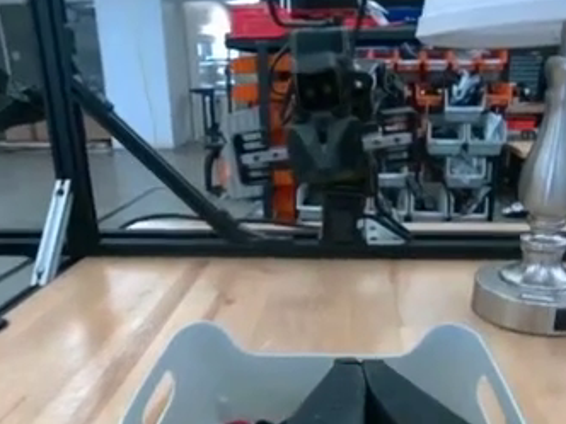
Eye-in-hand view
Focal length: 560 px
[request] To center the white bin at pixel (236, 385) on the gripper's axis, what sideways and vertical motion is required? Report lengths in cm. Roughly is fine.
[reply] You'd move 6 cm to the left and 13 cm down.
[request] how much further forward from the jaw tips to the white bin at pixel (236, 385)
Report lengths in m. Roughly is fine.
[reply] Approximately 0.22 m.
